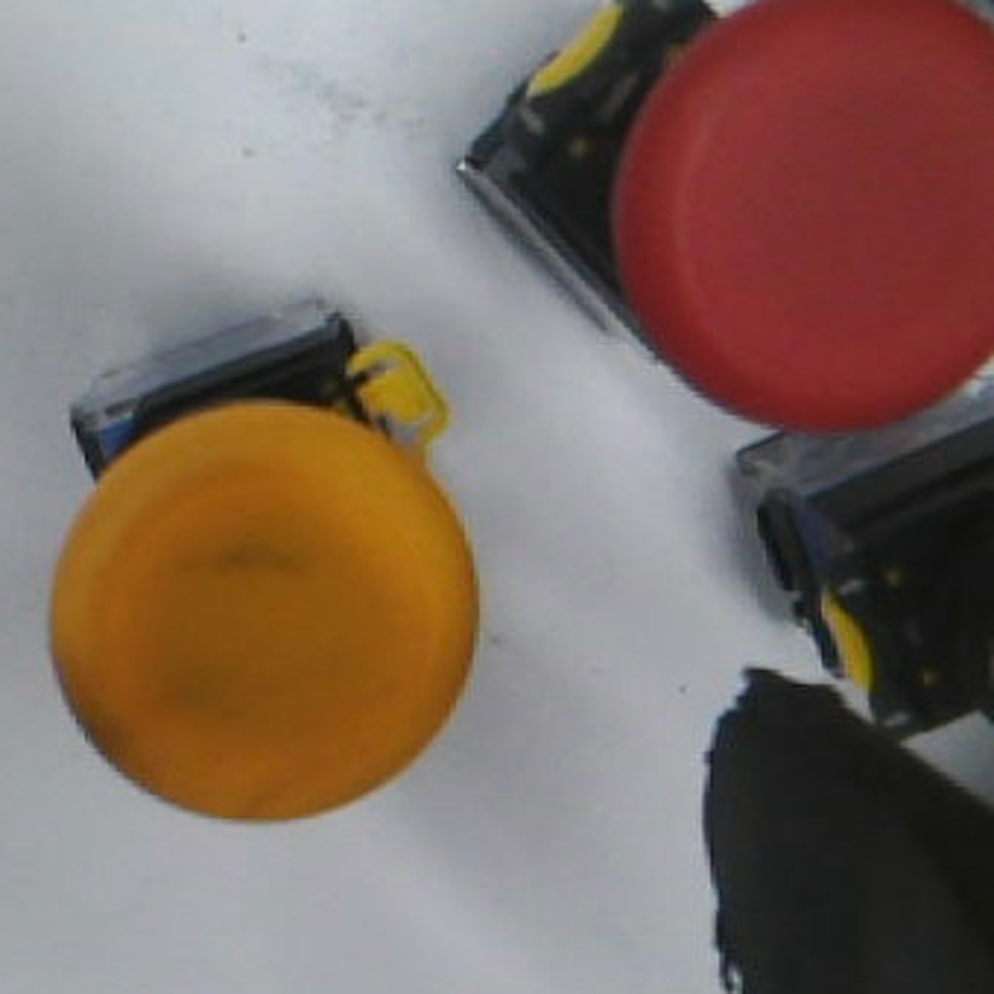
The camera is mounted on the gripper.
The yellow button is roughly 1.5 inches across.
From the viewpoint of this photo, the yellow button is 4.9 inches away.
